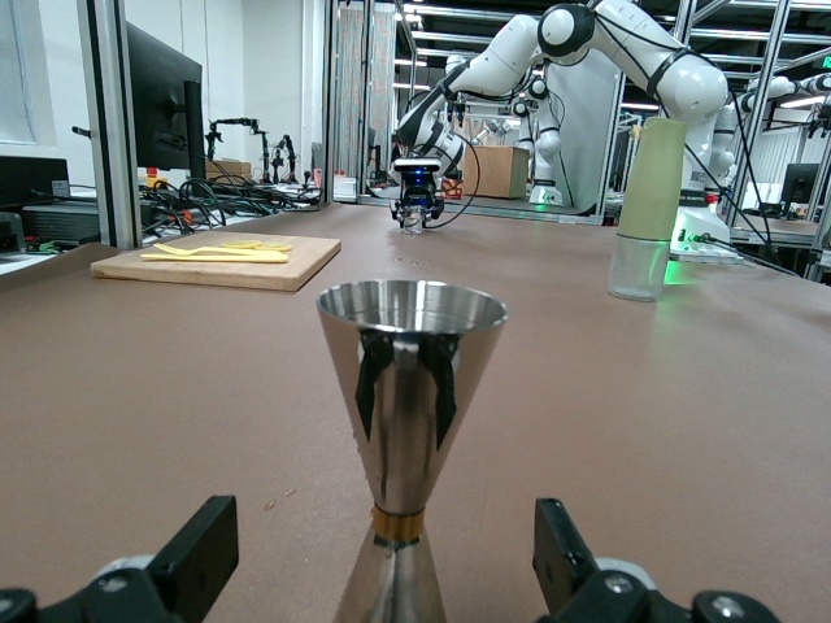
Input: How far is the steel jigger at (409,428) from the end of the gripper fingers (centimeters)? A rough figure will do. Tell me briefly.
Output: 6 cm from the fingertips.
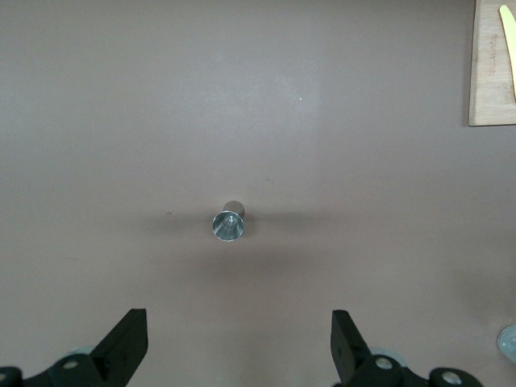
Input: How far is the jigger at (229,226) from the end of the gripper fingers (centimeters)? A rough figure will do. Tell me briefly.
Output: 33 cm from the fingertips.
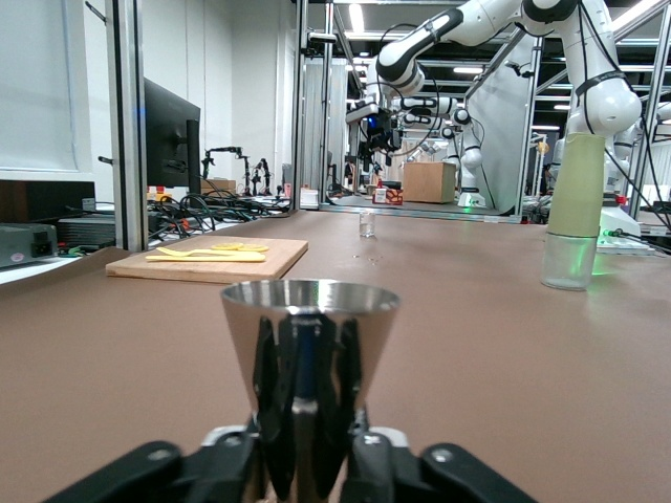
Input: How far is the cone-shaped metal cup at (310,325) from the end of the gripper fingers (centimeters)? A rough figure will do. Tell me briefly.
Output: 8 cm from the fingertips.
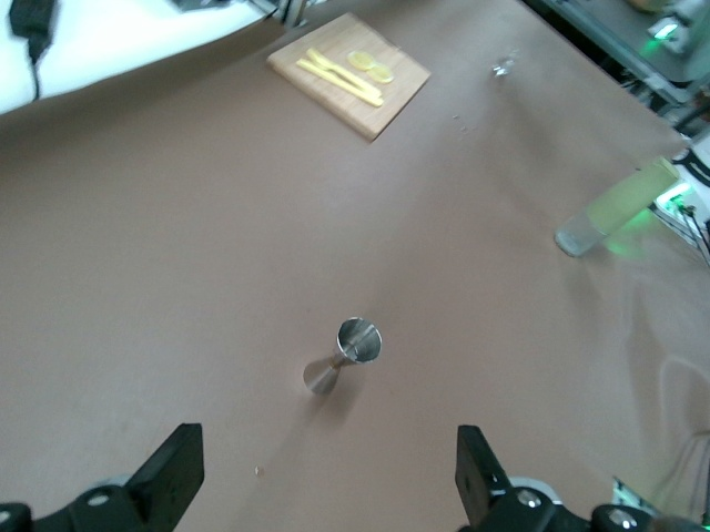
Input: How far is the steel jigger at (345,356) from the end of the gripper fingers (centimeters)? A rough figure will do. Tell me briefly.
Output: 25 cm from the fingertips.
